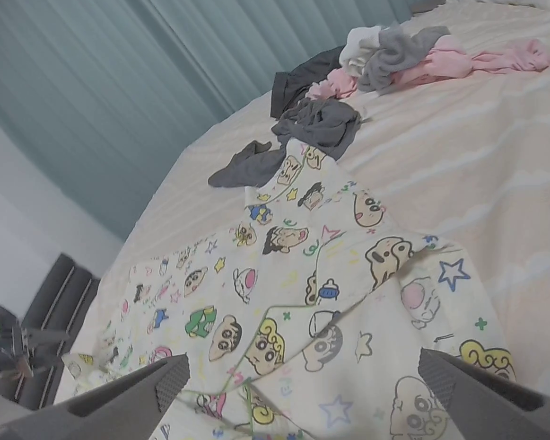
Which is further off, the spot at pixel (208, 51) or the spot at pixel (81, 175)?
the spot at pixel (81, 175)
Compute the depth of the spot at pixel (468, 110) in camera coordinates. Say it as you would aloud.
twenty-five centimetres
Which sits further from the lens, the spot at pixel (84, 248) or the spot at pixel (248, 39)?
the spot at pixel (84, 248)
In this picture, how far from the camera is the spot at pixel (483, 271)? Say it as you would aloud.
fourteen centimetres
